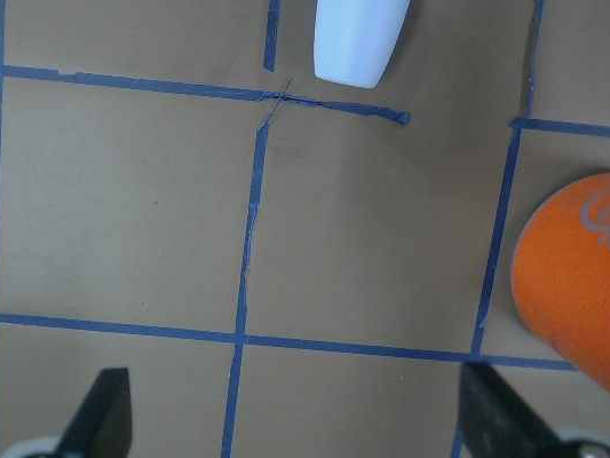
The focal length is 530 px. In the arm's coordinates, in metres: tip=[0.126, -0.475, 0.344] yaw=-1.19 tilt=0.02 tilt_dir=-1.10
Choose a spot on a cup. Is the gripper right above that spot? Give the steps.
Cup: pixel (364, 12)
Where the gripper would land: (259, 208)
Offset right in the picture ≈ 0.083 m
Offset up in the picture ≈ 0.165 m
Picture right, in the arm's axes = (cos(yaw), sin(yaw)) = (cos(-1.19), sin(-1.19)) = (0.372, -0.928)
Picture up, in the arm's axes = (-sin(yaw), cos(yaw)) = (0.928, 0.372)
Move = offset right * picture right + offset up * picture up = 0.083 * (0.372, -0.928) + 0.165 * (0.928, 0.372) = (0.184, -0.016) m
Goal = tip + move = (0.126, -0.475) + (0.184, -0.016) = (0.310, -0.491) m
Distance to move = sqrt(0.184^2 + (-0.016)^2) = 0.185 m
Lined up (within 0.02 m)? 0.185 >= 0.02, so no
